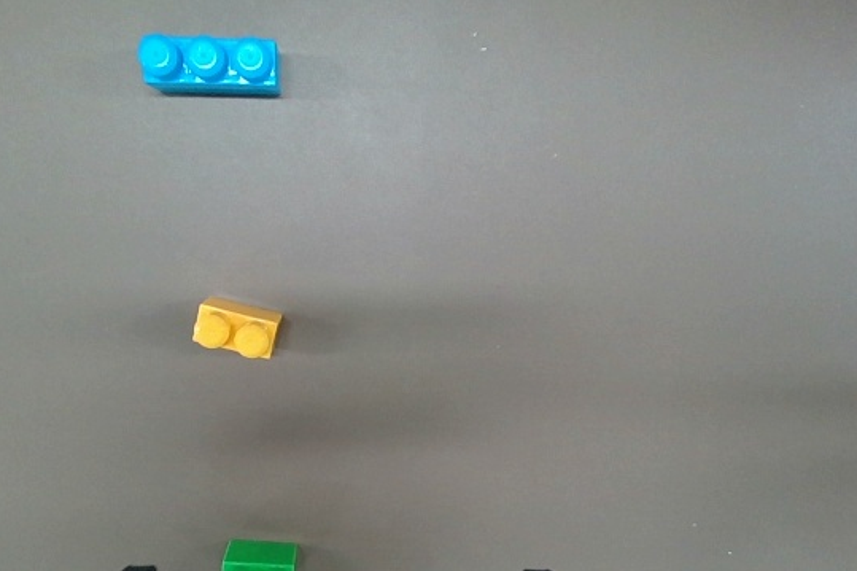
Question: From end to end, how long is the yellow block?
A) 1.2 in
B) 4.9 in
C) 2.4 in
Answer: C)

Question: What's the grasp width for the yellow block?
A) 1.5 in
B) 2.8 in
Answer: A)

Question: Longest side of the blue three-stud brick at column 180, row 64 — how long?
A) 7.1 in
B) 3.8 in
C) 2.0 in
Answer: B)

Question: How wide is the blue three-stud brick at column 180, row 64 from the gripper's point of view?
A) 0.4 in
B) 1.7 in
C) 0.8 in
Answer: B)

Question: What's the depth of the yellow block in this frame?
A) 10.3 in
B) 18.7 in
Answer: B)

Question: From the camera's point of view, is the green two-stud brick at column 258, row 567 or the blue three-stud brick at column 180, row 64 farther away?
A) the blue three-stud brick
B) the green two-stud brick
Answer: B)

